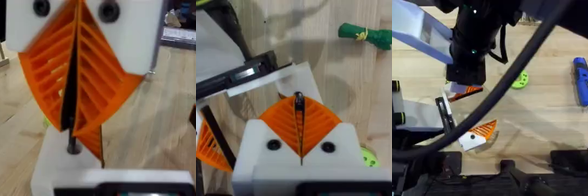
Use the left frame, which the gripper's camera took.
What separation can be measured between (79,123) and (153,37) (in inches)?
3.07

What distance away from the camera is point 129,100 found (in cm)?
48.0

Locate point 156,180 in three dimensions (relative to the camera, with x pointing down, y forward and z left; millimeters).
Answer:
(41, 97, -29)

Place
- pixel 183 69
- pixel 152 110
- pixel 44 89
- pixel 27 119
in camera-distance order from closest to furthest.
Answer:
pixel 44 89 → pixel 27 119 → pixel 152 110 → pixel 183 69

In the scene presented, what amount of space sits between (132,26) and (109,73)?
3.3cm

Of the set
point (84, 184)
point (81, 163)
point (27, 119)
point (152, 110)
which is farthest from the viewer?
point (152, 110)

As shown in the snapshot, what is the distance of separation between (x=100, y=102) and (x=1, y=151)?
282 mm

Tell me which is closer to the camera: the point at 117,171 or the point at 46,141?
the point at 117,171

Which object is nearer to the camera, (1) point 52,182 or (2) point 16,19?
(1) point 52,182

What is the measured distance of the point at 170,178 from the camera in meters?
0.099

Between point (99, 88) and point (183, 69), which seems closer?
point (99, 88)

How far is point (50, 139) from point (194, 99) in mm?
459

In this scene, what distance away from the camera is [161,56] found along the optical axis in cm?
70.6

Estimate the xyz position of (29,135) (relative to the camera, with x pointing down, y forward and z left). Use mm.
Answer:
(70, 375, 129)

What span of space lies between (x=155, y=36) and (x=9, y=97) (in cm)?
43.5

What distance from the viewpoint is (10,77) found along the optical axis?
21.29 inches

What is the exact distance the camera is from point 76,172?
4.06 inches

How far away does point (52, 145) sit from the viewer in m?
0.132

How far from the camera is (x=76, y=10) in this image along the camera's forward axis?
0.123 meters

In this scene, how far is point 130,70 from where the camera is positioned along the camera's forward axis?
0.374 feet

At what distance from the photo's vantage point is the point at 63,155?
0.414ft

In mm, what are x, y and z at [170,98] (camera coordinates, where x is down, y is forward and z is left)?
(2, 495, -182)

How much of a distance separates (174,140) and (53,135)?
0.309 meters
